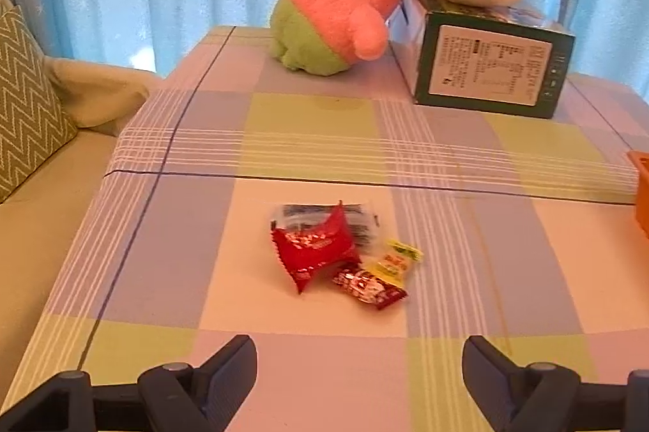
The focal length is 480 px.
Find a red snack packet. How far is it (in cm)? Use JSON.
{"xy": [318, 247], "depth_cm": 33.6}
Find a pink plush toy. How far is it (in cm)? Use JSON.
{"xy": [329, 16], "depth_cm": 56.3}
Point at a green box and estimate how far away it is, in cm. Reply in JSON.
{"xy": [496, 59], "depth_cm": 55.5}
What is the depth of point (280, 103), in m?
0.549
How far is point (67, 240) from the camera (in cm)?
77.1
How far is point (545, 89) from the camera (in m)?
0.585
